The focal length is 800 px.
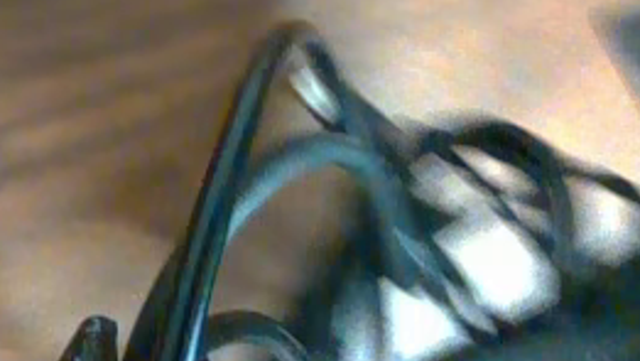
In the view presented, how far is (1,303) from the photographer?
0.172 meters

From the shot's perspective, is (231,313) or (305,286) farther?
(305,286)

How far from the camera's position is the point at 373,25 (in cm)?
27.0

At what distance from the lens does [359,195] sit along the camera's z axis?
0.860 feet

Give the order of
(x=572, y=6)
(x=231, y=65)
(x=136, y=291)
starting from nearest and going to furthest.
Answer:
(x=136, y=291) → (x=231, y=65) → (x=572, y=6)

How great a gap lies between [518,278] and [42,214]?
20.3cm

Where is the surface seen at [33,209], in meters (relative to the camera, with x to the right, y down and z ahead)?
(-0.066, 0.007, 0.178)

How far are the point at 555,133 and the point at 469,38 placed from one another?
0.071 metres

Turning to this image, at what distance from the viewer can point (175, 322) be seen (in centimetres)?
8.6

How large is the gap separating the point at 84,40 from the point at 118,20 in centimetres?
1.2

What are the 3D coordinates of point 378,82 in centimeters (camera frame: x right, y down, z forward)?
(1.9, -3.3, 27.2)

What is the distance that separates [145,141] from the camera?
0.201 m

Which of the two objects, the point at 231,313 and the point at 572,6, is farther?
the point at 572,6

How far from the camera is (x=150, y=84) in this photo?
20.2cm

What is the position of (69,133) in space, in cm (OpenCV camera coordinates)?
(-6.0, -1.1, 18.5)

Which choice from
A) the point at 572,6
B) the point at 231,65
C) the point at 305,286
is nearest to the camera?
the point at 231,65

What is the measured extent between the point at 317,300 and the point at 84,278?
0.272 feet

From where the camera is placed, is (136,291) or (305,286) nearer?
(136,291)

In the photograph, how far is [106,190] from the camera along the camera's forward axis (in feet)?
0.634

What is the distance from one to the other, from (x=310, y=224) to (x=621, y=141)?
215mm

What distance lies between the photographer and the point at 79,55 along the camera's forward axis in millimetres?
186

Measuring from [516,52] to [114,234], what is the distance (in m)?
0.203

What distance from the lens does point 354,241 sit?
0.262 meters
